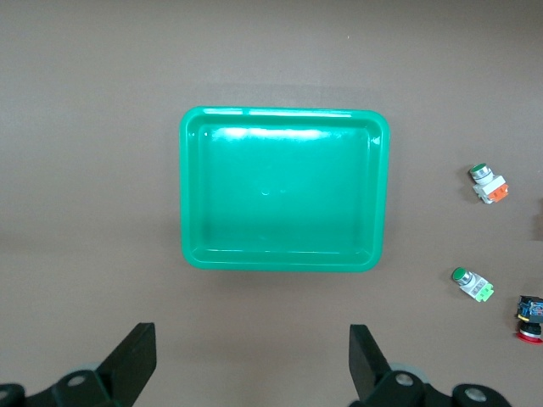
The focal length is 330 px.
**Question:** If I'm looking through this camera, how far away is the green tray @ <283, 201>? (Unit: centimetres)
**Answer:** 55.6 centimetres

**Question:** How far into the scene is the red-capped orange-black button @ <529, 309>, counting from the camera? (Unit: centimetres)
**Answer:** 56.4 centimetres

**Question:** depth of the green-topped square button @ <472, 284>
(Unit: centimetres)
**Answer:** 55.6 centimetres

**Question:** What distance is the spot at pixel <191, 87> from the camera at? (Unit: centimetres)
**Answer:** 53.0 centimetres

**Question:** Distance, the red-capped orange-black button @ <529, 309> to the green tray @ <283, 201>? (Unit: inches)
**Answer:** 18.3 inches

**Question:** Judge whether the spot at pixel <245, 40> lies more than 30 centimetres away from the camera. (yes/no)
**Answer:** Yes

